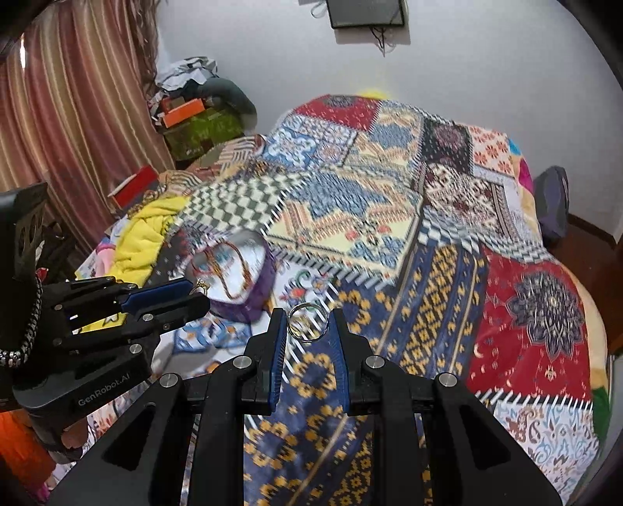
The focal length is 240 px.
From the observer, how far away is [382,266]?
22.7 cm

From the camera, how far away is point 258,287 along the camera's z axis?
0.746 feet

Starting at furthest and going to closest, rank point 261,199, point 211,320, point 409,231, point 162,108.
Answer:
point 162,108
point 261,199
point 409,231
point 211,320

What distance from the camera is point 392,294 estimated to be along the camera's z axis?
0.706 ft

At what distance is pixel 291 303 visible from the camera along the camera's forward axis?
0.797ft

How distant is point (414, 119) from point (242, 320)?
680 millimetres

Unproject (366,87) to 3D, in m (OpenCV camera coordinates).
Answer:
(0.370, -0.985, 1.110)

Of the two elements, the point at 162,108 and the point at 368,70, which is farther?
the point at 162,108

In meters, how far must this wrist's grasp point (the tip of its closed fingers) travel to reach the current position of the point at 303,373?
0.09

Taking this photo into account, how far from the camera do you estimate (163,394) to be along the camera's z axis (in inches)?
2.28

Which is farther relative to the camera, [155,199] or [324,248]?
[155,199]

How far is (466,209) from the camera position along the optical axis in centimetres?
38.6

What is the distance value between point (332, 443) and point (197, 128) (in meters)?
1.69

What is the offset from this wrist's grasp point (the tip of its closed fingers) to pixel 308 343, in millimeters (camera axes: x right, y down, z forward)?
(4, 42, 81)

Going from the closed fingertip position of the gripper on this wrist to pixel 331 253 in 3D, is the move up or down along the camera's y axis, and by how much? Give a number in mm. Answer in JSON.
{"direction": "up", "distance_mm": 41}

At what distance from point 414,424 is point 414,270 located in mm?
188

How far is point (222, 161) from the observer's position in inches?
40.57

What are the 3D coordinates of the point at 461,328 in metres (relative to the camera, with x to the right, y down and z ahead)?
(0.149, 0.067, 0.184)

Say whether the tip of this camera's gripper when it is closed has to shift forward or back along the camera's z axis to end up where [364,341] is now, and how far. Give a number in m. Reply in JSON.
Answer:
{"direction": "back", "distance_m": 0.037}

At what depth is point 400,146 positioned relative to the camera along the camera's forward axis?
1.728 feet

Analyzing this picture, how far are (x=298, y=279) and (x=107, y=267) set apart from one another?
0.65 m

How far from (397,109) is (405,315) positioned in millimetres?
665

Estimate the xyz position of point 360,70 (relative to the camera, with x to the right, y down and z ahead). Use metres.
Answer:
(0.325, -1.065, 1.039)

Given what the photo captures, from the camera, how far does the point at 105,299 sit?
12.5 centimetres

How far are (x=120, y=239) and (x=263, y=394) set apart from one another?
631mm

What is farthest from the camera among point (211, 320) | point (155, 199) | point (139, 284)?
point (155, 199)

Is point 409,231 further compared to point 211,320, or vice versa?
point 409,231
